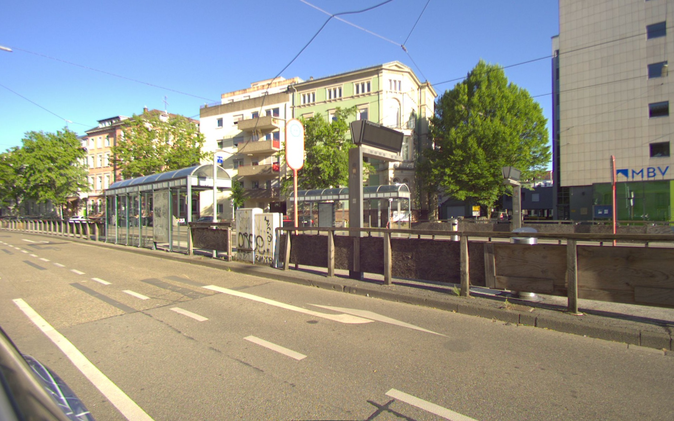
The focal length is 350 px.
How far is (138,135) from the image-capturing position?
1753 inches

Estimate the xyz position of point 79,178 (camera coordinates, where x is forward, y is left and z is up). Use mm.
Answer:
(54217, 39077, 4695)

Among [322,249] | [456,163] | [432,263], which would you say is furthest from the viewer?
[456,163]

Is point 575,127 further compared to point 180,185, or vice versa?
point 575,127

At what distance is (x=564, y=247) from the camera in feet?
15.3

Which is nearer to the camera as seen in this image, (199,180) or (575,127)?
(199,180)

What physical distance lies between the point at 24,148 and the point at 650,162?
76.5 meters

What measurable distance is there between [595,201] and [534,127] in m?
8.93

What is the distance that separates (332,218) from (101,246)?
12550 millimetres

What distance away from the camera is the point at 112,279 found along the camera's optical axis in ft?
26.6

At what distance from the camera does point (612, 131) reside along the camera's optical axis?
31.2 meters

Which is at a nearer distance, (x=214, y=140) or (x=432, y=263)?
(x=432, y=263)

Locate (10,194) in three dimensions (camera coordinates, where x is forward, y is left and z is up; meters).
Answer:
(62.07, 56.89, 2.50)

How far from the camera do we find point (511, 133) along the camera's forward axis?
28.4 m

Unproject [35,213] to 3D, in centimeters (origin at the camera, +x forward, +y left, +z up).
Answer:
(6941, 5860, -86)

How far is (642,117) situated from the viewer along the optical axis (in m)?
29.9

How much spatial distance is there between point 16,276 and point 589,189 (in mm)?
39894

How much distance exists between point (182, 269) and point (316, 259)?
406 cm

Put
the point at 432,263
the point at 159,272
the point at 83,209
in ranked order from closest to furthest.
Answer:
the point at 432,263
the point at 159,272
the point at 83,209

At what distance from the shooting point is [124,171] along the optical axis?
45.6 m

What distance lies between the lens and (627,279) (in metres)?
4.25

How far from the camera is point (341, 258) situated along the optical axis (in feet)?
23.9

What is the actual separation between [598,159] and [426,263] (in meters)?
34.8
